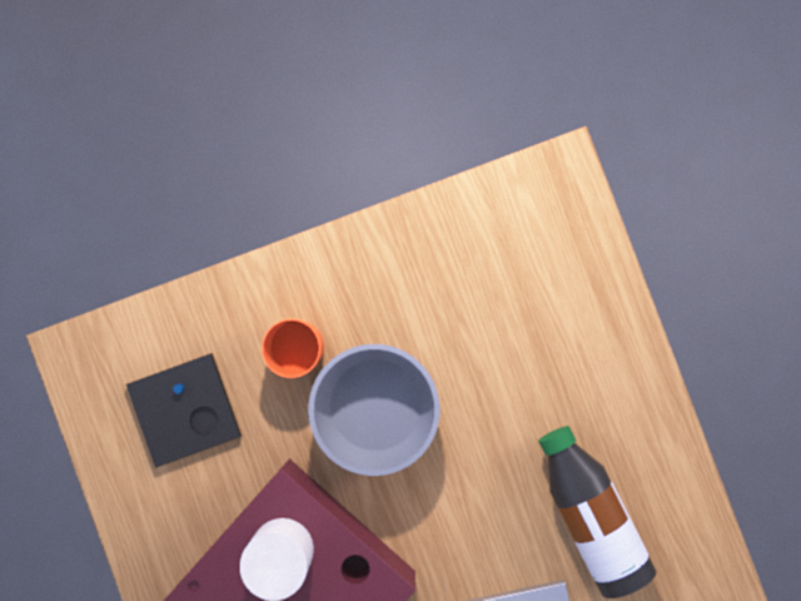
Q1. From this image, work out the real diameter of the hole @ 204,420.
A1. 1 inch

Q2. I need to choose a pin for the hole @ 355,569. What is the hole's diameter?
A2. 1 inch

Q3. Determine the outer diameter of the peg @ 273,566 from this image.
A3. 2 inches

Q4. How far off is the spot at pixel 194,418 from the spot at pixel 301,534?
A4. 6 inches

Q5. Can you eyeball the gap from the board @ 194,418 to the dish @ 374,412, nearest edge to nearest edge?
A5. 3 inches

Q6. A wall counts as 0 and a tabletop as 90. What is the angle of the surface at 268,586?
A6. 90°

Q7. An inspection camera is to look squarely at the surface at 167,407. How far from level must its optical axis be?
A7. 90°

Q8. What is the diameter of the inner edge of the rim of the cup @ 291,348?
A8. 2 inches

